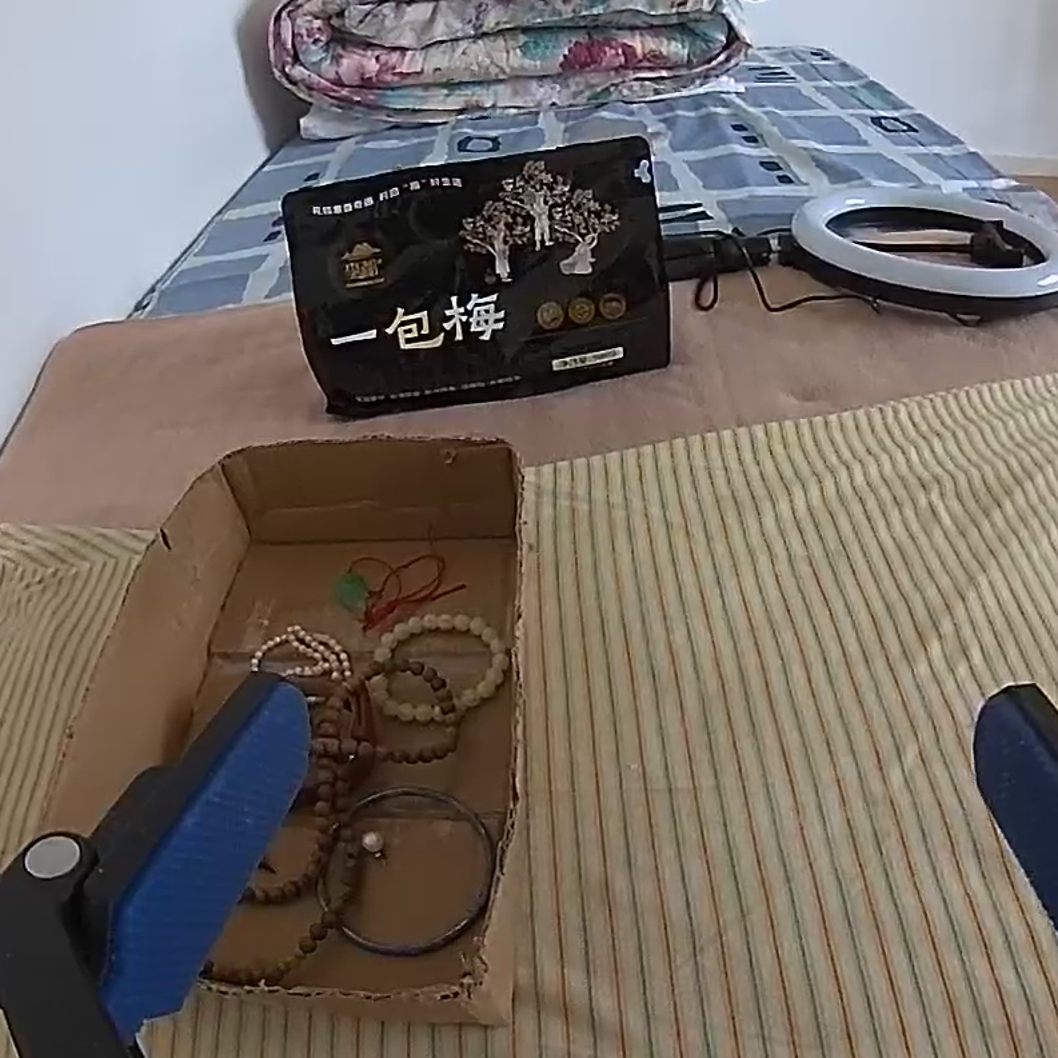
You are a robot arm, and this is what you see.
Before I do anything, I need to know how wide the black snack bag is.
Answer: 15.2 cm
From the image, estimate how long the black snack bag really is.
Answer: 23.1 cm
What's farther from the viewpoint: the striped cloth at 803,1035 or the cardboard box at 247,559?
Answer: The cardboard box
